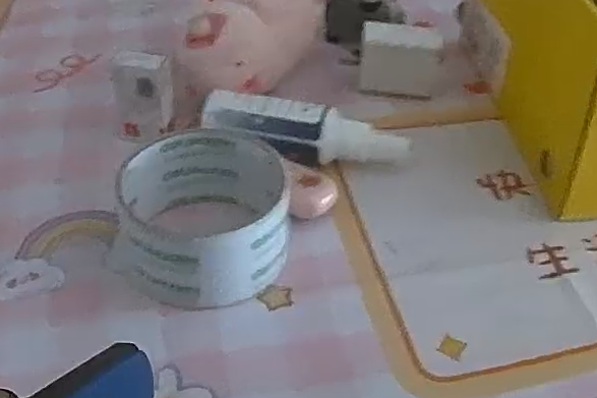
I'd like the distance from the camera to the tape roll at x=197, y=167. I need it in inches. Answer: The depth is 15.4 inches.
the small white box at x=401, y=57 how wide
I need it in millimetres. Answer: 52 millimetres, roughly.
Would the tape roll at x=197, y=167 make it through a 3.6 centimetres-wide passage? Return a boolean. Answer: false
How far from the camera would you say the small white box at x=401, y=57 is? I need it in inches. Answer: Around 19.4 inches.
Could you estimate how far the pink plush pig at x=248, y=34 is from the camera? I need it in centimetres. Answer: Its depth is about 44.9 centimetres.
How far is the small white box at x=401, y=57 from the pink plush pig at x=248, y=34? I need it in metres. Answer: Best guess: 0.102 metres.
